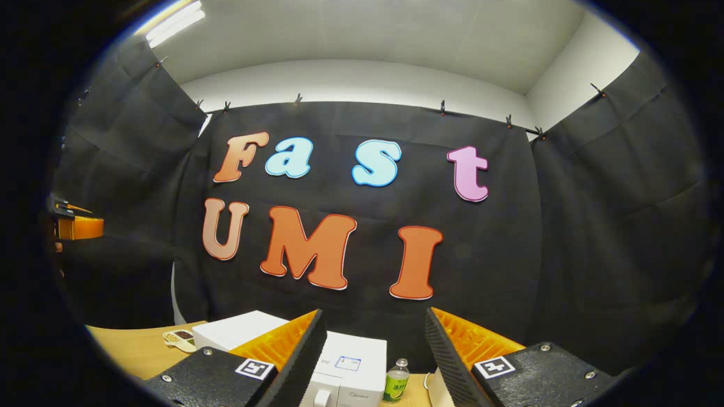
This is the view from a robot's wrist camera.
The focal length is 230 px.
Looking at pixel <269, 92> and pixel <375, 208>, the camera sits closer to pixel <375, 208>.
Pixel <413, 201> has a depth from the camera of 77.0 cm.
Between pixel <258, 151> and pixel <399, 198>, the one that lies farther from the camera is pixel <258, 151>.
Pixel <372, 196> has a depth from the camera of 78.7 cm.
